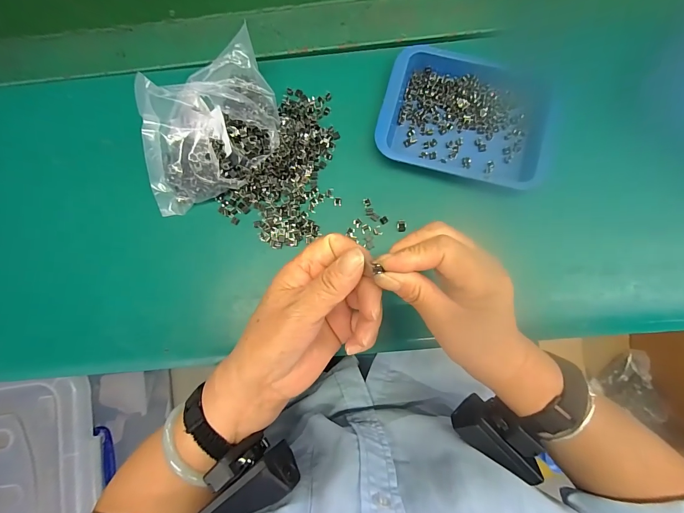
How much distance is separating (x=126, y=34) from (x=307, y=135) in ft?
0.761

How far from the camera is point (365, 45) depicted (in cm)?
34.4

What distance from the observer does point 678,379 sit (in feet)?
2.739

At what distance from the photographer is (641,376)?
35.68 inches

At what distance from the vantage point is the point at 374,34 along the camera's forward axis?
1.131 ft

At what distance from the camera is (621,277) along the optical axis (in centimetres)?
30.4

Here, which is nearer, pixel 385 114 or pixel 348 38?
pixel 385 114

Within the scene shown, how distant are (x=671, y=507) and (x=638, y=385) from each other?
0.917 metres

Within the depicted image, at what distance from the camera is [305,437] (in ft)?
1.009

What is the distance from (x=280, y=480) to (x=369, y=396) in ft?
0.605

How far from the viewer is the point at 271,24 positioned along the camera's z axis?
0.354 m

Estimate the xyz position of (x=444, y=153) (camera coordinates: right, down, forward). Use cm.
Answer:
(9.9, -9.9, 32.5)

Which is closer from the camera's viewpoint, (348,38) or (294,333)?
(294,333)

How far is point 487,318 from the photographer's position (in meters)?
0.208

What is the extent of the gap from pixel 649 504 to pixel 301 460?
0.242 meters

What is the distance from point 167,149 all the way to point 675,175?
479 millimetres

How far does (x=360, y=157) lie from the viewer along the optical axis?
33.1 cm

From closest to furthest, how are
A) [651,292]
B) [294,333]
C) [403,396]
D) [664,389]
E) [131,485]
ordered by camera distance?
[294,333], [131,485], [651,292], [403,396], [664,389]

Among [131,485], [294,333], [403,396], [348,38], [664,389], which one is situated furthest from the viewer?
[664,389]

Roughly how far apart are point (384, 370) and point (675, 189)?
35.8cm

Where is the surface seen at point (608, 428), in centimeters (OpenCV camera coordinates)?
(19.5, 12.6, 24.7)

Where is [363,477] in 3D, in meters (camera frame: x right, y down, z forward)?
(0.015, 0.154, 0.233)

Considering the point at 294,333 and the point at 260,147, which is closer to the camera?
the point at 294,333
